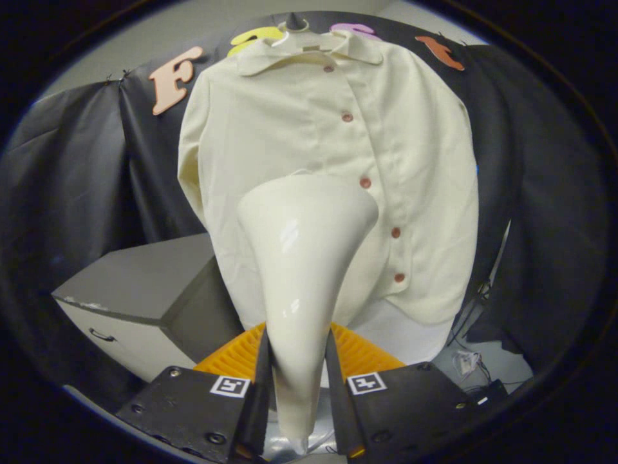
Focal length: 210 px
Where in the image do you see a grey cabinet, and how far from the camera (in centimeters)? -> (x=141, y=290), 20.7 cm
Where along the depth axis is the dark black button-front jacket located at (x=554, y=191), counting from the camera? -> can't see any dark black button-front jacket
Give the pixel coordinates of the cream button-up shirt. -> (x=282, y=135)
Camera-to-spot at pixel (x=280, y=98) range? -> 20.1 cm
